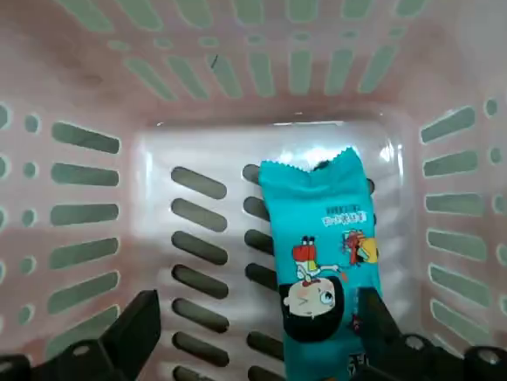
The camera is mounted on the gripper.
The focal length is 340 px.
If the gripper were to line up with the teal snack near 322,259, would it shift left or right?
Right.
